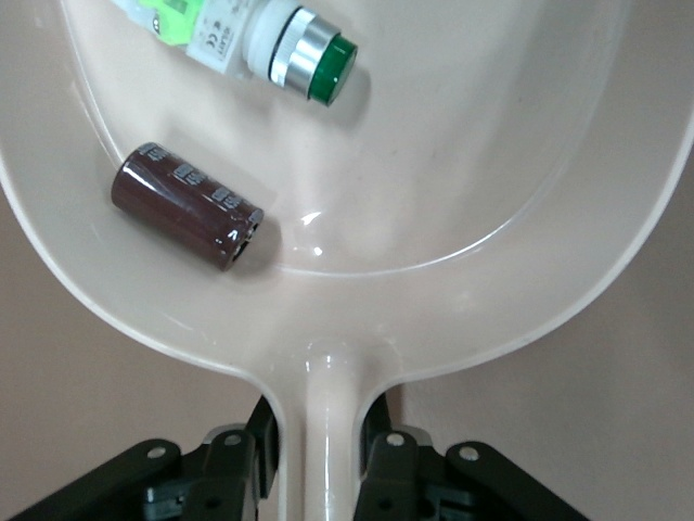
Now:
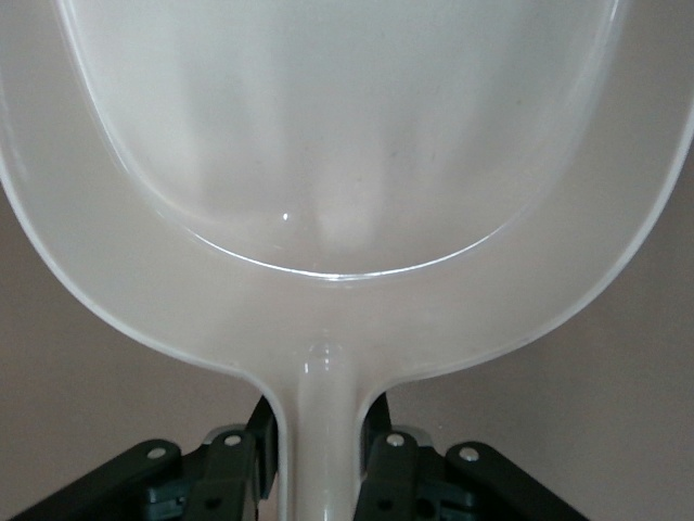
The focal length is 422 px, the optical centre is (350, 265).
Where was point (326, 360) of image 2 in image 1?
moved
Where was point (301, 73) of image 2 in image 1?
[397, 264]
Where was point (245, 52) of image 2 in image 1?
[348, 243]
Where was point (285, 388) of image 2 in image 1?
moved
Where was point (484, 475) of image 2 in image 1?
on the gripper
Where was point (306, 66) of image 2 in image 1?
[402, 259]
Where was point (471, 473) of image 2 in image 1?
on the gripper
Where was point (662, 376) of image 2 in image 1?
out of view
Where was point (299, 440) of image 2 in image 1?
moved
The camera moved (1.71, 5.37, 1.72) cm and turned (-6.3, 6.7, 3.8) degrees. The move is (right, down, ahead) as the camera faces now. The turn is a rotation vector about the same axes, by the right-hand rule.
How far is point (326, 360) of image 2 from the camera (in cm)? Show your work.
Same point in image 1: it moved, so can't triangulate
Depth ≈ 14.8 cm
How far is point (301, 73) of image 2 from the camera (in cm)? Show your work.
Same point in image 1: (397, 264)
Lens distortion: small
Corrected for the turn = (397, 264) rotated by (6.3, -6.7, -3.8) degrees = (346, 216)
Disparity in y = 216 - 73 = 143 px
Pixels from centre = 216 - 265 = -49 px
Depth = (focal length × move down - pixels from centre × move ahead) / disparity = (422 × 5.37 - (-49) × 1.72) / 143 = (2266.14 - (-84.28)) / 143 = 2350.42 / 143 = 16.4 cm
